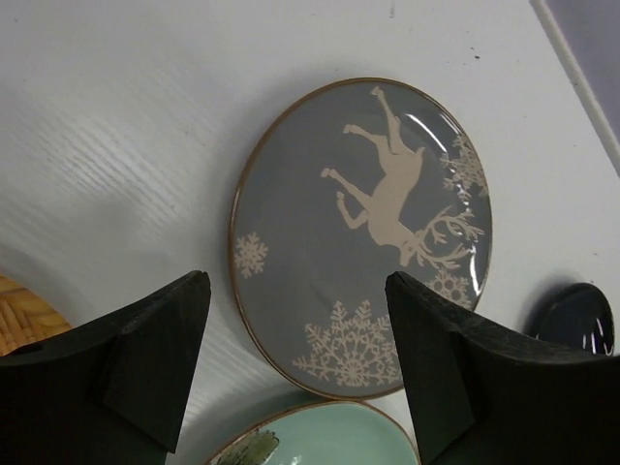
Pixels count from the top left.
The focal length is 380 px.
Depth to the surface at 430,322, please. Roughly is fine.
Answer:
4 in
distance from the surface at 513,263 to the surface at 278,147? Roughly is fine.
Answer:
10 in
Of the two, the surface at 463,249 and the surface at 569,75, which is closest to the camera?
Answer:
the surface at 463,249
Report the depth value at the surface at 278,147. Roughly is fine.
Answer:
9 in
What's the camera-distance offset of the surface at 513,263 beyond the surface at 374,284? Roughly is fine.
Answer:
3 in
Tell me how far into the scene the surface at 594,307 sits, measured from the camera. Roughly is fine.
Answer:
16 in
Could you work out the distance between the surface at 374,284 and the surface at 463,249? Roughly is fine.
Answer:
3 in
